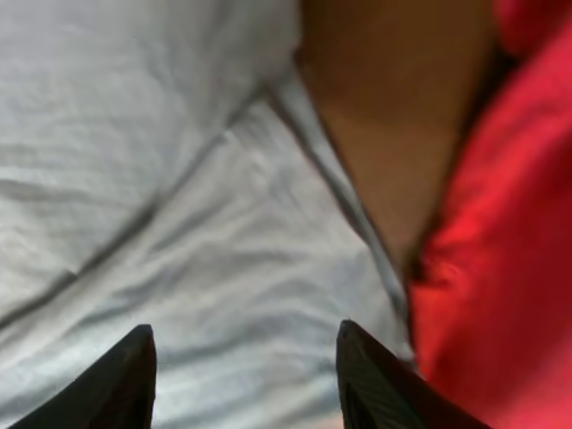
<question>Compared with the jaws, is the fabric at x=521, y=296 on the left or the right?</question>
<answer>Horizontally, the fabric at x=521, y=296 is offset from the gripper to the right.</answer>
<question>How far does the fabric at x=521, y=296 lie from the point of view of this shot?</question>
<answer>The z-distance from the camera to the fabric at x=521, y=296 is 0.145 m.</answer>
